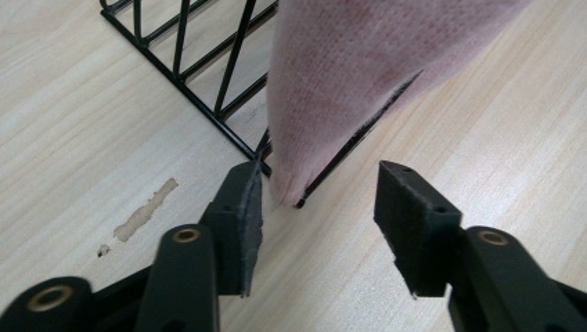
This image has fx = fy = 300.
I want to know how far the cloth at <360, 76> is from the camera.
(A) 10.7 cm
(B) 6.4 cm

(B) 6.4 cm

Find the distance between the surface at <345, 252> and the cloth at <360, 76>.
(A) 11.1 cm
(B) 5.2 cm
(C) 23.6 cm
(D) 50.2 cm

(A) 11.1 cm

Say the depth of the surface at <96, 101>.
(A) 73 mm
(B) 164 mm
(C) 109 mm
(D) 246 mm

(B) 164 mm

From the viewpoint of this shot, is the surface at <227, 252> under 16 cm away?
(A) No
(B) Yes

(B) Yes

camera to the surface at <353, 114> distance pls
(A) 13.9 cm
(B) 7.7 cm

(B) 7.7 cm

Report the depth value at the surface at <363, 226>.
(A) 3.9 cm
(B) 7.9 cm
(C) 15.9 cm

(C) 15.9 cm

